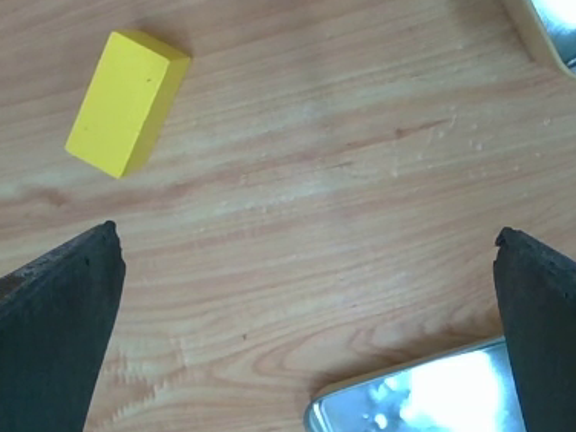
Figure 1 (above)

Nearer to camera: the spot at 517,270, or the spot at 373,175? spot at 517,270
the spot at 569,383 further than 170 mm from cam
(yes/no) No
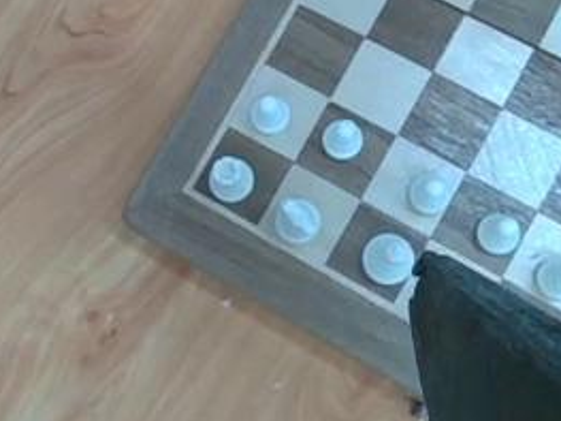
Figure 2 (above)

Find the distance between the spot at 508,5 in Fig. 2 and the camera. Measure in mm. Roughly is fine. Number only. 387
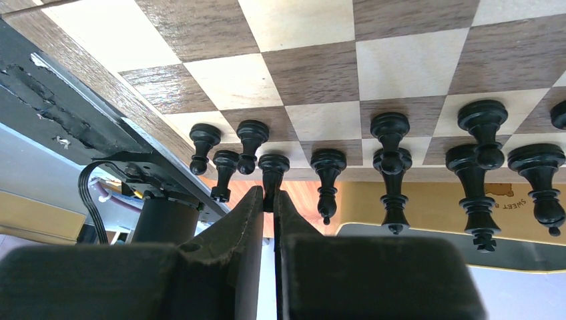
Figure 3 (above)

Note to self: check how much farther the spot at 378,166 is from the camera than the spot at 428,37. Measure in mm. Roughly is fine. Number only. 64
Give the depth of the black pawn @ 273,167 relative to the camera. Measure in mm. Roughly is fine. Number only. 163
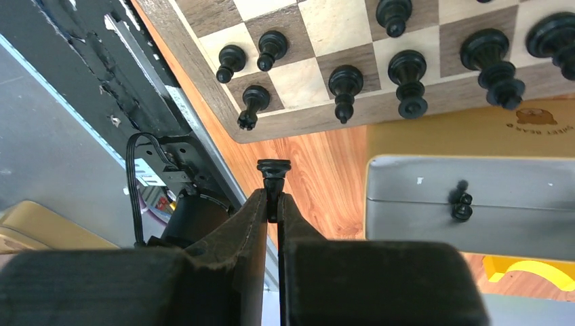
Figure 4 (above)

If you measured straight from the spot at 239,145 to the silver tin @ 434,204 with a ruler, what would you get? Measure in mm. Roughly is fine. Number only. 188
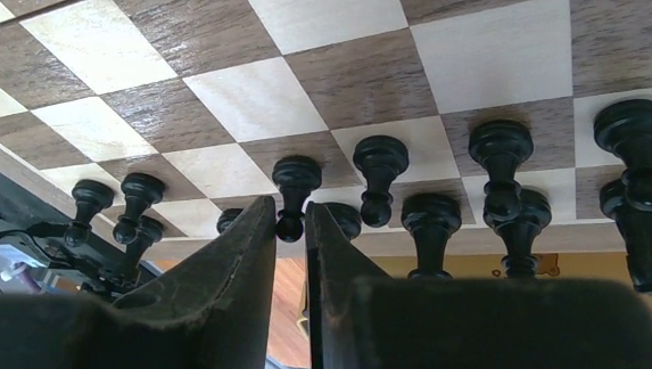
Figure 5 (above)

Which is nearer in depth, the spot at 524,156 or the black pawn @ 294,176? spot at 524,156
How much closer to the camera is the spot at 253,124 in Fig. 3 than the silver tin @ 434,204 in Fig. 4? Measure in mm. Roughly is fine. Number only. 136
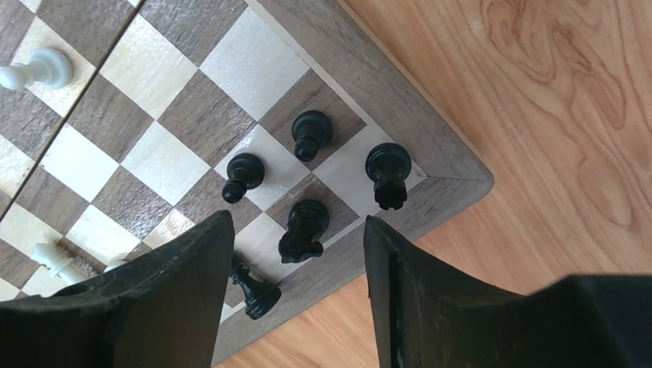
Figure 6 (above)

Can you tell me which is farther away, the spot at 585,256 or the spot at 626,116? spot at 585,256
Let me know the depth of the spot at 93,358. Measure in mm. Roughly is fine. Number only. 55
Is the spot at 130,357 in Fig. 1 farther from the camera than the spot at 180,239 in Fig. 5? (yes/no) Yes
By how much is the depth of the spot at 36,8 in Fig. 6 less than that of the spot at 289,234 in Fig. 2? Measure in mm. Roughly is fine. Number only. 237
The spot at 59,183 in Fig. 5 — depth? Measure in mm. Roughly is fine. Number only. 193
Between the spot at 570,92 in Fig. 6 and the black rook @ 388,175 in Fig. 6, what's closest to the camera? black rook @ 388,175 in Fig. 6
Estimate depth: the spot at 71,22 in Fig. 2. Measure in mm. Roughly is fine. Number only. 415
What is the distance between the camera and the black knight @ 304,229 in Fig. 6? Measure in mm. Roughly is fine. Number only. 152
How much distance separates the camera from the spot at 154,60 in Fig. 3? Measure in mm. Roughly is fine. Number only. 105
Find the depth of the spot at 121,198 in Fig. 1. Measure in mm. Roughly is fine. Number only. 281
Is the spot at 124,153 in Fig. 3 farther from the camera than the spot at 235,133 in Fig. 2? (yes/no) No
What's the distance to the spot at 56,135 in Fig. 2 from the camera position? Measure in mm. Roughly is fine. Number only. 408
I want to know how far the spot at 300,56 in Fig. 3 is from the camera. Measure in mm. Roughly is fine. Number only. 95
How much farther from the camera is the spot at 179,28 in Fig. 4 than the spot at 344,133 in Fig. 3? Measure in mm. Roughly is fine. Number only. 29
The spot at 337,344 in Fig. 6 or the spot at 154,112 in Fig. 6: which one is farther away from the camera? spot at 337,344 in Fig. 6
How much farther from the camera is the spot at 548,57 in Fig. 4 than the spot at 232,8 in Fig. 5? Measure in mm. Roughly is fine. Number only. 25
